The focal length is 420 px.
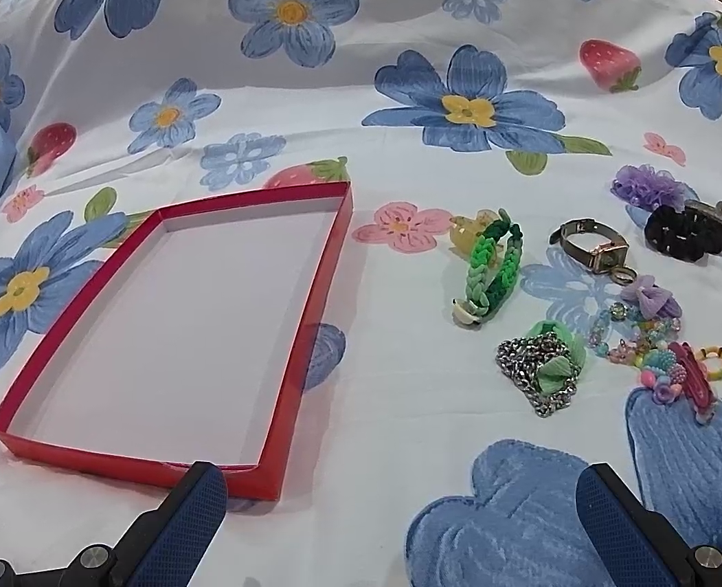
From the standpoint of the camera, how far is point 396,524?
153 millimetres

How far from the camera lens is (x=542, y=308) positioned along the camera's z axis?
0.257m

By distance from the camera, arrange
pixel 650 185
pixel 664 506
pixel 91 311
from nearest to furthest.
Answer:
pixel 664 506 → pixel 91 311 → pixel 650 185

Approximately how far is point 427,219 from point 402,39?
0.370 m

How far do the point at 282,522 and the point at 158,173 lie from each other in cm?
48.6

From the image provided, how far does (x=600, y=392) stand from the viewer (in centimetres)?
19.7

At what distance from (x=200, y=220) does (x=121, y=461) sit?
0.293 m

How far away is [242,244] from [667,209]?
0.384 meters

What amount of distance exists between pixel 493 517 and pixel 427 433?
0.175ft

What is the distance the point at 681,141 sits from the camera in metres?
0.510

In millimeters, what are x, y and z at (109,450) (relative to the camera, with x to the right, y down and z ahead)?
(-149, 85, 203)

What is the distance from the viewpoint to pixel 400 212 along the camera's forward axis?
1.223ft

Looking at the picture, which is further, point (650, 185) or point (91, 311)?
point (650, 185)

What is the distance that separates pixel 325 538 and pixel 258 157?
1.493 ft

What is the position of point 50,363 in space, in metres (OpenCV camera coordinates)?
(-0.238, 0.044, 0.256)

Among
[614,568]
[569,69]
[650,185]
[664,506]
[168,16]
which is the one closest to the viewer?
[614,568]

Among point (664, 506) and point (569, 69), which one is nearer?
point (664, 506)

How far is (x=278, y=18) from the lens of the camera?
0.508 m

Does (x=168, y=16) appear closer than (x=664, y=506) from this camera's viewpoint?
No

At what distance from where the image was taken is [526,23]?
1.775 feet

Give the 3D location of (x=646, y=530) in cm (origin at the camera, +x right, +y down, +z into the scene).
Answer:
(5.9, 4.8, 6.3)

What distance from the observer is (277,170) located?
46.9 cm

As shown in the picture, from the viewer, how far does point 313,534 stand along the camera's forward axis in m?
0.152
